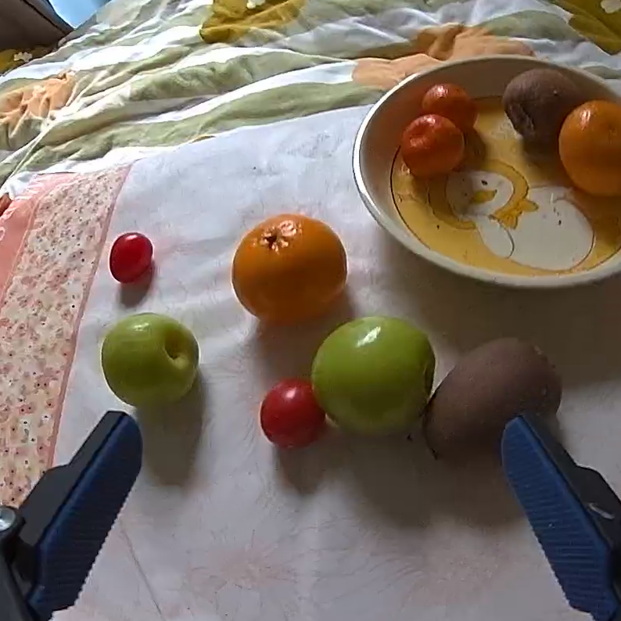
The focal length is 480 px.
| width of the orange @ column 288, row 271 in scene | 2.3 inches. |
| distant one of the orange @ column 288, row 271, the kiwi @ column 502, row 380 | The orange. |
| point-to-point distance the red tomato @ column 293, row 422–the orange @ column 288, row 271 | 2.9 inches. |
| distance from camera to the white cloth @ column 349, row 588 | 7.2 inches. |
